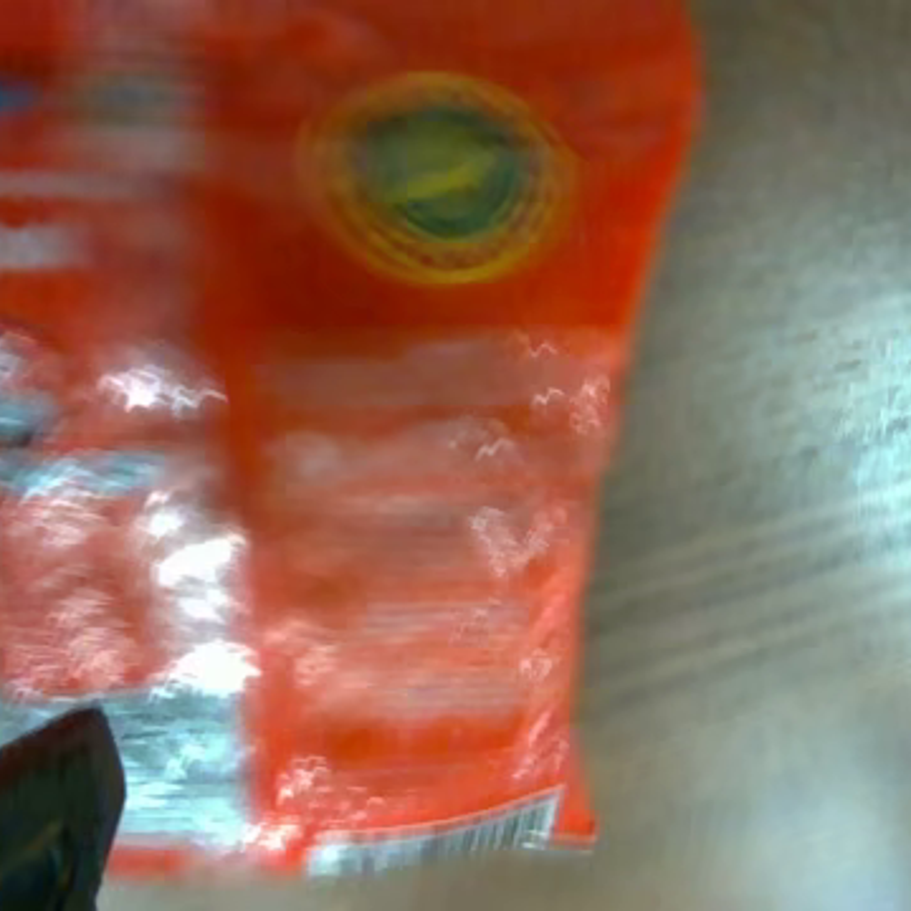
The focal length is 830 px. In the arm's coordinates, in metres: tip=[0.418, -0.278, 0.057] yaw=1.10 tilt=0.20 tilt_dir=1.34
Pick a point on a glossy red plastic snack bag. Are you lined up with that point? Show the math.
Glossy red plastic snack bag: at (446, 135)
Spot straight below the gripper: (480, 581)
Error right in the image ≈ -0.003 m
Error up in the image ≈ 0.065 m
Image right, in the arm's axes = (cos(yaw), sin(yaw)) = (cos(1.10), sin(1.10)) = (0.454, 0.891)
Image up, in the arm's axes = (-sin(yaw), cos(yaw)) = (-0.891, 0.454)
Move = error right · image right + error up · image up = -0.003 · (0.454, 0.891) + 0.065 · (-0.891, 0.454) = (-0.059, 0.027) m
Goal = tip + move = (0.418, -0.278) + (-0.059, 0.027) = (0.359, -0.251) m
Length of the move = √((-0.059)² + 0.027²) = 0.065 m
Lined up (within 0.02 m)? 0.065 ≥ 0.02, so no
